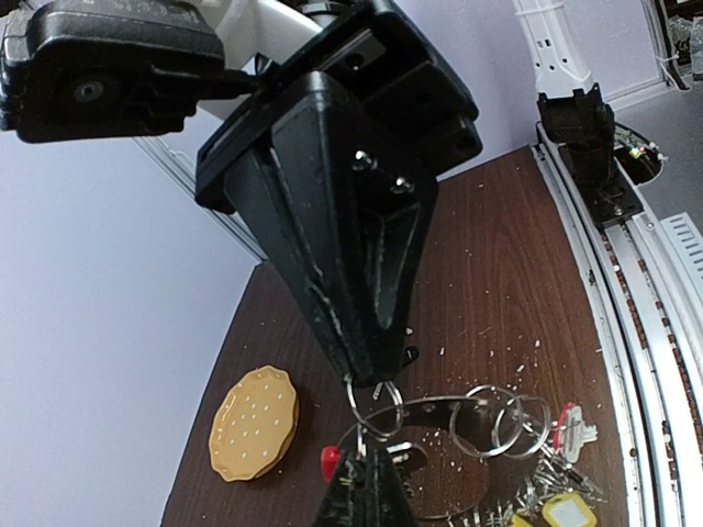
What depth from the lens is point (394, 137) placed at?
0.383 feet

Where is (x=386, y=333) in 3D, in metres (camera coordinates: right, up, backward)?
(0.007, -0.017, -0.104)

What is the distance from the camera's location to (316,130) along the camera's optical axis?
0.092 meters

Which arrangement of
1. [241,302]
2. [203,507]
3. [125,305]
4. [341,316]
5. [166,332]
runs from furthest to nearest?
[241,302]
[166,332]
[125,305]
[203,507]
[341,316]

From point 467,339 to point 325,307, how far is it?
1.161 ft

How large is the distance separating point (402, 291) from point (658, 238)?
39.3 centimetres

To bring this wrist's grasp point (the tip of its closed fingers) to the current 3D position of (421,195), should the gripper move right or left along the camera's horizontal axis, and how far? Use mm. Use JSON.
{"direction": "right", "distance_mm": 20}

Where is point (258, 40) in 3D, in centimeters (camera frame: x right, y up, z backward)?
(-3.2, 7.2, -9.5)

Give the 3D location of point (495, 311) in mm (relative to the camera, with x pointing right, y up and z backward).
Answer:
(159, -44, -420)

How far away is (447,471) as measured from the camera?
1.072ft

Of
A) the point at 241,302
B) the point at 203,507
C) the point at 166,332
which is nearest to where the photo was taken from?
the point at 203,507

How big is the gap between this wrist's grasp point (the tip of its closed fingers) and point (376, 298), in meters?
0.049

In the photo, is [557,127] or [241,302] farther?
[241,302]

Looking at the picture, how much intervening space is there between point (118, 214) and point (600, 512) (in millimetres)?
886

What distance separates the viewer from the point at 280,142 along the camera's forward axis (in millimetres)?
97

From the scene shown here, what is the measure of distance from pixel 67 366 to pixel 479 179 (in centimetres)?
78.9

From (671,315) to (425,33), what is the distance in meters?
0.530

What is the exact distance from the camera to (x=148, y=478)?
1.725 ft

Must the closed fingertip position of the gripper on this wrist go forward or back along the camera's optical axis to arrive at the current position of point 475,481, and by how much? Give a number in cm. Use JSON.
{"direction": "forward", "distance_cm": 21.0}

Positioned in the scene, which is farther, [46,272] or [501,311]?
[46,272]

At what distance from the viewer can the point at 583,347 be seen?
0.324 m

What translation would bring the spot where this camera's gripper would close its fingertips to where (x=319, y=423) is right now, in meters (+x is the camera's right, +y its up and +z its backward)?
(-0.059, -0.148, -0.375)

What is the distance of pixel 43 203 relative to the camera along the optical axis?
51.0 centimetres

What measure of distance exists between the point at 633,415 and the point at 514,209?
34.1cm

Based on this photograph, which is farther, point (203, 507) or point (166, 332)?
point (166, 332)

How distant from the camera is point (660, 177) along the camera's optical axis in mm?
368

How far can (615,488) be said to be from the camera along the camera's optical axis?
0.728ft
